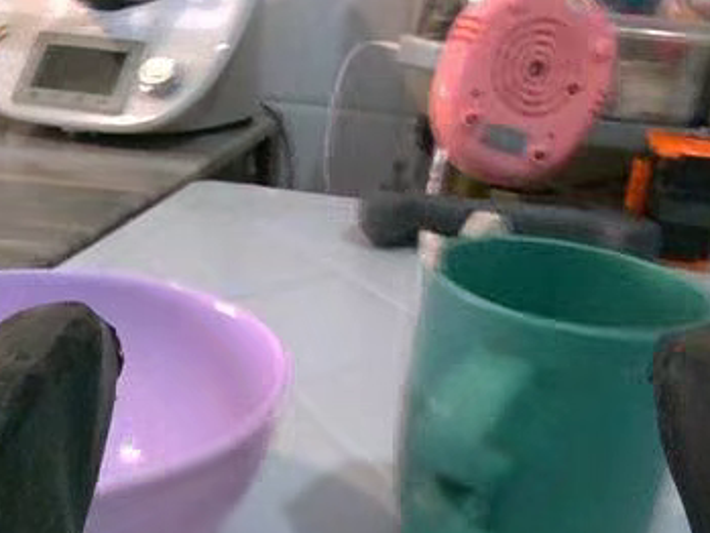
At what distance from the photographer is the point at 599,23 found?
2.090 ft

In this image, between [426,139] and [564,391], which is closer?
[564,391]

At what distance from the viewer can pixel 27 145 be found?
771 mm

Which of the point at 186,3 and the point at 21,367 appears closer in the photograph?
the point at 21,367

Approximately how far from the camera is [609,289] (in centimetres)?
27.2

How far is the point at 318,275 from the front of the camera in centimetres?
52.1

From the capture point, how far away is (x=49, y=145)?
0.778 m

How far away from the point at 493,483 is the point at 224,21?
69.8cm

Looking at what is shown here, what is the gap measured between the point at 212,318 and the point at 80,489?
192 millimetres

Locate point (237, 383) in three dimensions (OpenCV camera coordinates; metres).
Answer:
(-0.038, 0.038, 0.262)

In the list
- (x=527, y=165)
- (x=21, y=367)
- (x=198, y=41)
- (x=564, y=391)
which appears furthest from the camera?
(x=198, y=41)

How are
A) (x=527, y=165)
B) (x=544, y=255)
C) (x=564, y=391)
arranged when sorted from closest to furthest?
(x=564, y=391) → (x=544, y=255) → (x=527, y=165)

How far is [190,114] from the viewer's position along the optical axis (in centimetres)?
83.3

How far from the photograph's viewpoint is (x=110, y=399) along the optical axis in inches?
3.85

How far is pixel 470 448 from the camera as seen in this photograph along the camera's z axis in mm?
196

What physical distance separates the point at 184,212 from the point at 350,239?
0.131 m

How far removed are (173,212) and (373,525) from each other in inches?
15.76

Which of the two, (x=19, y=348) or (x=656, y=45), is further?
(x=656, y=45)

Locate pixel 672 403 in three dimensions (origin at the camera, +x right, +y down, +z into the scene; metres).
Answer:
(0.037, 0.016, 0.099)

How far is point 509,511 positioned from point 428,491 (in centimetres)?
2.3

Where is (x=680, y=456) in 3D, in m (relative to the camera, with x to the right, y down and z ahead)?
(0.038, 0.022, 0.098)

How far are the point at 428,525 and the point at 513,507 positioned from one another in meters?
0.026

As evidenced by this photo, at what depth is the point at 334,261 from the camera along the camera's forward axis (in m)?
0.551
